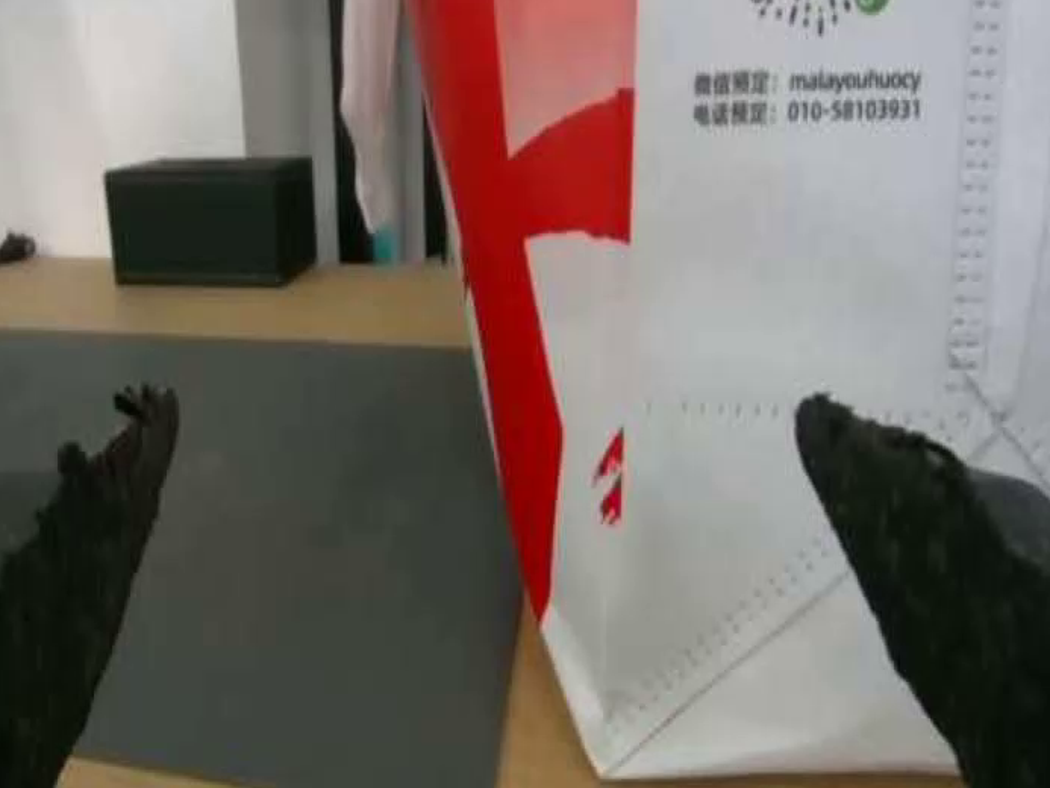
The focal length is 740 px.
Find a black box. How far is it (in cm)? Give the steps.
Position in the image: (232, 220)
Edge pixels: (109, 221), (314, 221)
Apparent size = 314 - 109 = 205 px
Real size: about 22.4 cm
Distance from the camera = focal length * real size / apparent size = 740 * 22.4 / 205 = 80.9 cm
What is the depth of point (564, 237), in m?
0.230
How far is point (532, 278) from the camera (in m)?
0.237
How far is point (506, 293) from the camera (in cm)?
24.3
